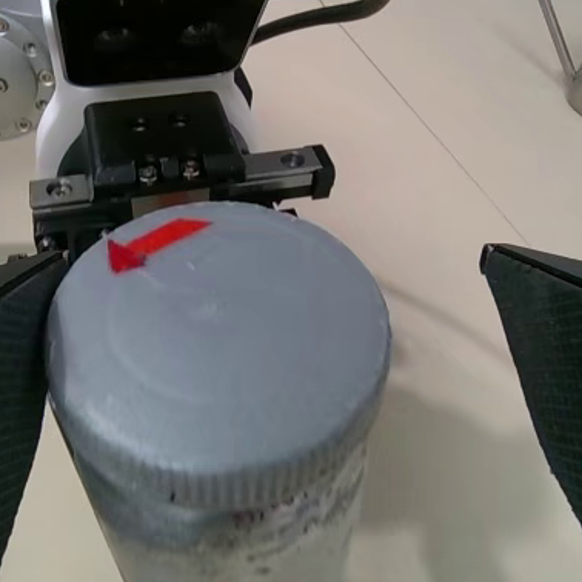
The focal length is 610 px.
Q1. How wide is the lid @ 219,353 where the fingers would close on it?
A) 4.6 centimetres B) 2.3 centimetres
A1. A)

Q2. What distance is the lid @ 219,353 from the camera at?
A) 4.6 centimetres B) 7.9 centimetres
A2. B)

